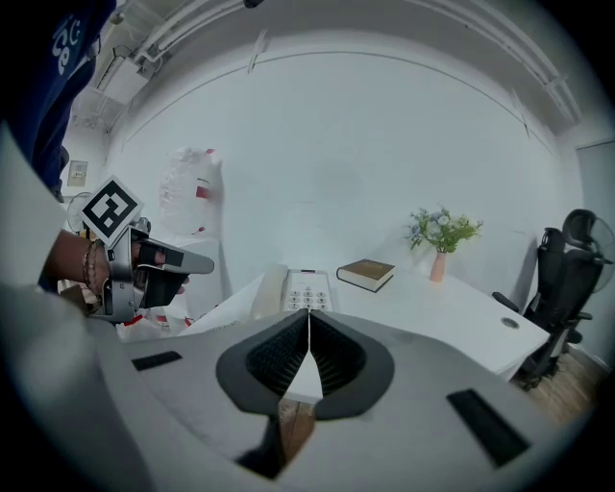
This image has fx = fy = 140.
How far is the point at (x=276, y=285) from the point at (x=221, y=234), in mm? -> 720 millimetres
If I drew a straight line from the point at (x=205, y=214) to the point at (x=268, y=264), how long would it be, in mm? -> 472 millimetres
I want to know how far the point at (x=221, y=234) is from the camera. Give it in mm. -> 822 millimetres
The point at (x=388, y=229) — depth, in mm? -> 653 millimetres
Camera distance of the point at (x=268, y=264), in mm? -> 790 millimetres
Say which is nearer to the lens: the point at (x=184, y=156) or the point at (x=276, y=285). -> The point at (x=276, y=285)
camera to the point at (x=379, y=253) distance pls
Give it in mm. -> 676 millimetres
